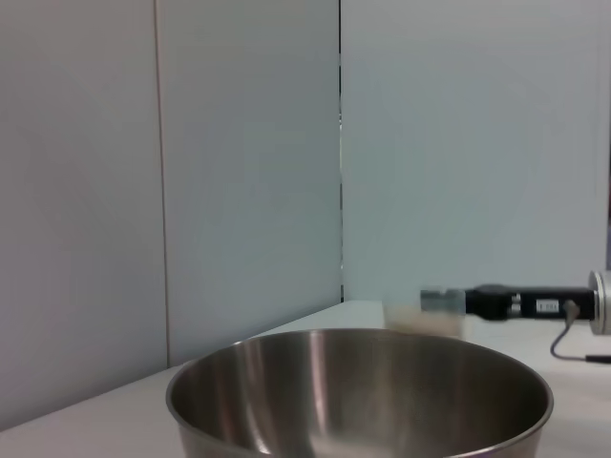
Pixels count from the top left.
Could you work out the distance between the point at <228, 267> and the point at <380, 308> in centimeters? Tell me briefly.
Looks like 28.2 centimetres.

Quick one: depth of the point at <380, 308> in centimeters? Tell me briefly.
Roughly 90.7 centimetres from the viewpoint.

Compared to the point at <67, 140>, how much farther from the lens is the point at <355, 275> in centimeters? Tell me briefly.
Around 42.6 centimetres, I think.

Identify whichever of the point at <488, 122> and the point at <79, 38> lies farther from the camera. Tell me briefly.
The point at <488, 122> sits farther back.

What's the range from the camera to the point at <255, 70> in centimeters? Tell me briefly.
Roughly 77.5 centimetres.

